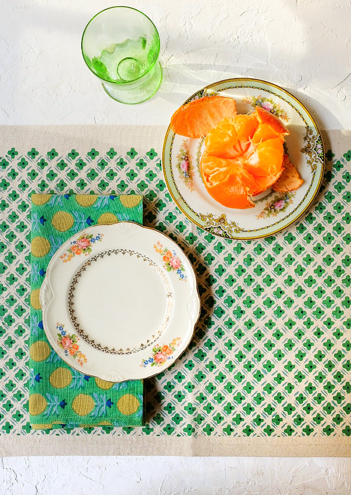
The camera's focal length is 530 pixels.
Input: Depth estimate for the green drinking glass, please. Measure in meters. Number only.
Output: 0.518
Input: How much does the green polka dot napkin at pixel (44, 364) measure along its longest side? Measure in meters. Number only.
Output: 0.224
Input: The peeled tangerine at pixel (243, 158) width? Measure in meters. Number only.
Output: 0.087
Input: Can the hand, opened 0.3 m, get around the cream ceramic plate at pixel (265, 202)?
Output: Yep.
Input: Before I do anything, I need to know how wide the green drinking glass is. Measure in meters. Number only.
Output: 0.073
